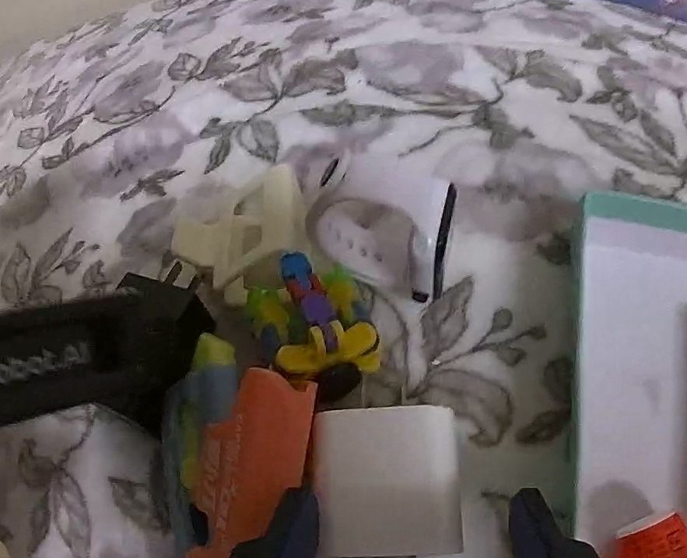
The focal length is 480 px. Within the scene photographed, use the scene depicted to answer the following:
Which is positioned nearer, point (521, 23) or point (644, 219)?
point (644, 219)

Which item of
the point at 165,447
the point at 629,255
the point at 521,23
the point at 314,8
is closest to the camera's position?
the point at 165,447

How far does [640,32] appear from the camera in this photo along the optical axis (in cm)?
26.7

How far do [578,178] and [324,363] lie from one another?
139 millimetres

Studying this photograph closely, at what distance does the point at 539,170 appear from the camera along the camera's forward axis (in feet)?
0.641

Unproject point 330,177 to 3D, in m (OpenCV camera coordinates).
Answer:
(-0.004, -0.030, 0.140)

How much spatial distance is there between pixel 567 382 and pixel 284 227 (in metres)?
0.110

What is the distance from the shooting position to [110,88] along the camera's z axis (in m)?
0.328

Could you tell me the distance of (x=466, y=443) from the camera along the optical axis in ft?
0.467

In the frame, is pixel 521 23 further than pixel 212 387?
Yes

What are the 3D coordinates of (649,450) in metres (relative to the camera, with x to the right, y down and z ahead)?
(0.100, 0.053, 0.126)

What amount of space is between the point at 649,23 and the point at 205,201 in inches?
13.30

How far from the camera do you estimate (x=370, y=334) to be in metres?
0.141

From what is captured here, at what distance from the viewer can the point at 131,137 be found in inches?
10.10

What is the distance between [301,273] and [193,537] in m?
0.087

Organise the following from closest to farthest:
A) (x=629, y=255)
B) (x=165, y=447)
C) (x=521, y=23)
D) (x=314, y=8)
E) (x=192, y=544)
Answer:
(x=192, y=544) < (x=165, y=447) < (x=629, y=255) < (x=521, y=23) < (x=314, y=8)

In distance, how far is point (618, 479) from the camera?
12.3cm

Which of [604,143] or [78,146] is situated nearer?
[604,143]

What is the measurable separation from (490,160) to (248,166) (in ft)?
0.376

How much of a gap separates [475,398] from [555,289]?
0.054 m

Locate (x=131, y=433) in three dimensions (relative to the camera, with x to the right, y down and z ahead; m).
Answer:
(-0.084, 0.055, 0.166)

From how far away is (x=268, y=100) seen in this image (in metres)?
0.258

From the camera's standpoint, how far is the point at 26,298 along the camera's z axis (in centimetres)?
22.0
